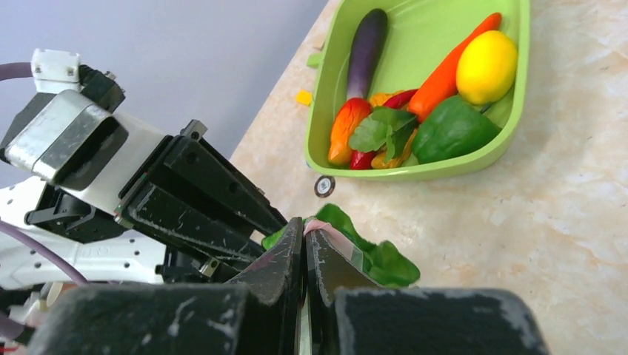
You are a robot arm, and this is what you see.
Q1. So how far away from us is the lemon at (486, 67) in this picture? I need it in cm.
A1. About 35.3cm

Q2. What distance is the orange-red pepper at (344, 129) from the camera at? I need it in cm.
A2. About 46.6cm

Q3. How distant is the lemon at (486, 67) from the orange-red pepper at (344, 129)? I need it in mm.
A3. About 192mm

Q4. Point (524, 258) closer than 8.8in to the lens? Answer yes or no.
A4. No

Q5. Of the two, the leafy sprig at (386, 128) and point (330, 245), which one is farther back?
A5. The leafy sprig at (386, 128)

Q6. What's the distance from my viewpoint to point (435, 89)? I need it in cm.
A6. About 40.5cm

